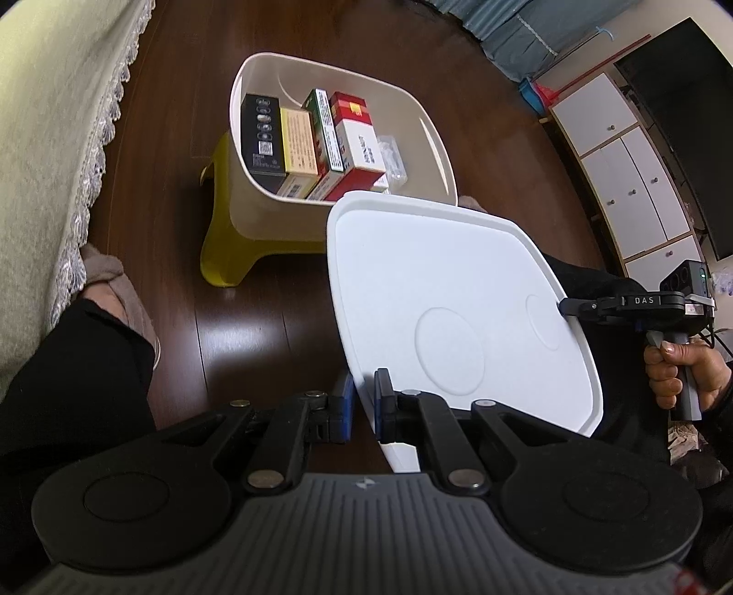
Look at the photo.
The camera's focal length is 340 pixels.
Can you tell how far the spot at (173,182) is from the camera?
approx. 50.9 centimeters
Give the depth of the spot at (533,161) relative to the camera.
approx. 137.5 centimeters
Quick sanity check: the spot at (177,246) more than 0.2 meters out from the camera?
yes
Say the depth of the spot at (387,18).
approx. 116.1 centimeters
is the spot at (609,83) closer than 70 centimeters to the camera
no
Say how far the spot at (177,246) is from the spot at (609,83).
approx. 208.4 centimeters
